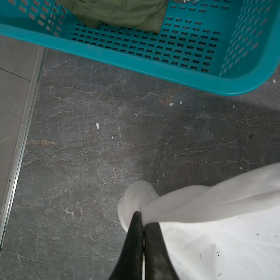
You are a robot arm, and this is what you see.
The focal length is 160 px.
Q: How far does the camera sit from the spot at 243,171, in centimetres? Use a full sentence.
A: Measured from the camera, the spot at 243,171 is 20.8 centimetres away.
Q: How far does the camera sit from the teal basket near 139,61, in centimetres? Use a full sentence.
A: Measured from the camera, the teal basket near 139,61 is 14.5 centimetres away.
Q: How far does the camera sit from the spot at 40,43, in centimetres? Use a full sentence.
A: Measured from the camera, the spot at 40,43 is 18.0 centimetres away.
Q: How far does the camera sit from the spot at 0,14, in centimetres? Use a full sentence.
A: Measured from the camera, the spot at 0,14 is 21.4 centimetres away.
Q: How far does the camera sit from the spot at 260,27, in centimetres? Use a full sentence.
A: Measured from the camera, the spot at 260,27 is 13.3 centimetres away.
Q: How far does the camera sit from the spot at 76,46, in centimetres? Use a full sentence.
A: Measured from the camera, the spot at 76,46 is 16.4 centimetres away.
